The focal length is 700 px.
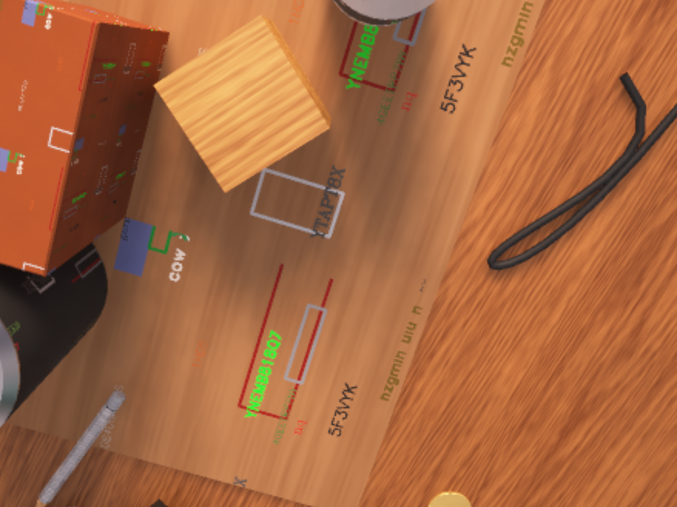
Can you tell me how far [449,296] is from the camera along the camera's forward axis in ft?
1.193

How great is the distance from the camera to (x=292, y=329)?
1.200ft

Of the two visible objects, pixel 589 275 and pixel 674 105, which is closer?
pixel 674 105

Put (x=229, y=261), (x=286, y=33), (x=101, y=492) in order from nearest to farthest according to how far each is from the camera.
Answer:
(x=286, y=33)
(x=229, y=261)
(x=101, y=492)

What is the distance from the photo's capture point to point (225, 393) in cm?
37.6

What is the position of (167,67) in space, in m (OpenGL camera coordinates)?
(-0.081, 0.089, -0.330)

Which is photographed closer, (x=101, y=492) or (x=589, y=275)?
(x=589, y=275)

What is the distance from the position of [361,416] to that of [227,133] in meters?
0.177

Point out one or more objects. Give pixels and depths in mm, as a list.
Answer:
- can [6,335]: 253 mm
- pencil [79,449]: 378 mm
- block [244,102]: 283 mm
- box [50,128]: 239 mm

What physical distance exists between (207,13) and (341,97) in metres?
0.074

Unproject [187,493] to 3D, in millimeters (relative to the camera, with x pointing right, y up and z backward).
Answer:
(-86, -136, -396)

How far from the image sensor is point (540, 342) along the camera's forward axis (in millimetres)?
370

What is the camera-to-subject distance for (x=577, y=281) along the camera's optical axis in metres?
0.361

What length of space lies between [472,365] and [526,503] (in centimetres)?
9.1

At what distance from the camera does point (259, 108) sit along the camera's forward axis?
284 mm

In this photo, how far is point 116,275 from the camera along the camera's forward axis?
0.358m

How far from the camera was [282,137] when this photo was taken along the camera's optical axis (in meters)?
0.287

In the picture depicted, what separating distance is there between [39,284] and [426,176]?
183 mm
